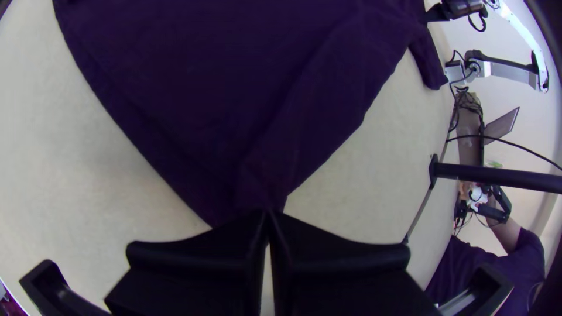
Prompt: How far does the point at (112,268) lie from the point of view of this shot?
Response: 10.0 centimeters.

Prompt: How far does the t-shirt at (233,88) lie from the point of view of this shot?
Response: 13.4 centimeters.

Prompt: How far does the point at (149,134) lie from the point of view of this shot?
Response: 11.2 centimeters.

